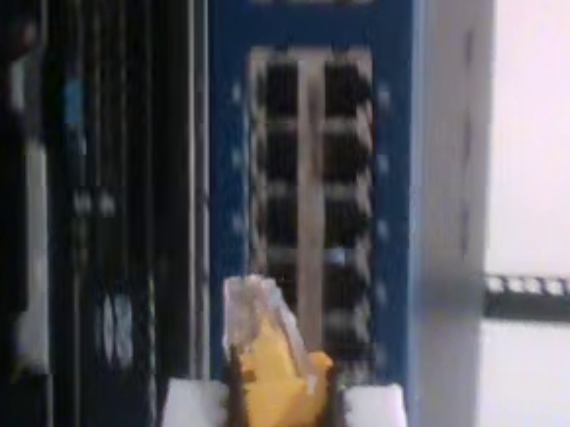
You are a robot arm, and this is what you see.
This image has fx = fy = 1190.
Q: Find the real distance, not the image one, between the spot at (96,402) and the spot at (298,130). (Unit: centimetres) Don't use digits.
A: seven centimetres
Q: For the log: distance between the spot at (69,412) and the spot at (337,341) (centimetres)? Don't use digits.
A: six centimetres
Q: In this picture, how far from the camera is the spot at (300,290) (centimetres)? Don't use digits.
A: twenty-six centimetres
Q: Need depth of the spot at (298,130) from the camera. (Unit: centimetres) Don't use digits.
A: twenty-five centimetres
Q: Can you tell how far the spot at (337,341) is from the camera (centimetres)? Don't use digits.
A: twenty-six centimetres
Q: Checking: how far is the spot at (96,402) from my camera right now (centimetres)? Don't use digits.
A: twenty-six centimetres
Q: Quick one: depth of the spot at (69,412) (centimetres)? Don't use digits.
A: twenty-six centimetres
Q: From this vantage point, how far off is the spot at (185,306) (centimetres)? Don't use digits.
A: twenty-five centimetres
